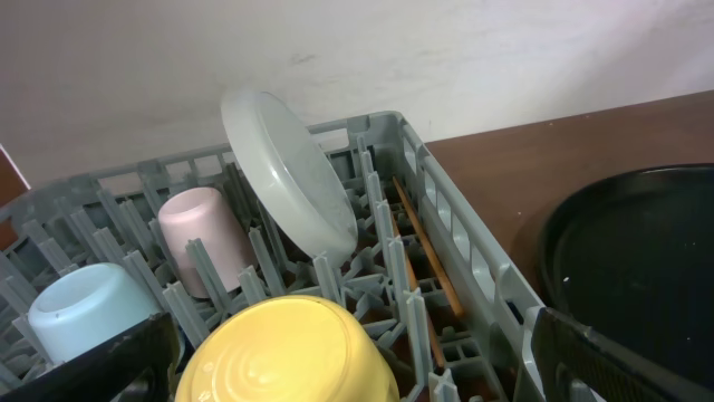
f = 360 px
- how far till the fingertips are even with the light blue cup at column 95, row 303
Roughly is fine. Spell it out.
- Ten centimetres.
- how far till the fingertips are even with the pink cup at column 196, row 217
Roughly is fine. Spell it out.
- Nineteen centimetres.
- How far to the side of the end effector does the light blue cup at column 95, row 303 lie? Roughly is fine. Spell it out.
- Left by sixteen centimetres.
- Where is the pink cup at column 196, row 217 left-right relative to the gripper fingers, and how far? Roughly is fine. Spell it out.
- Left by thirteen centimetres.
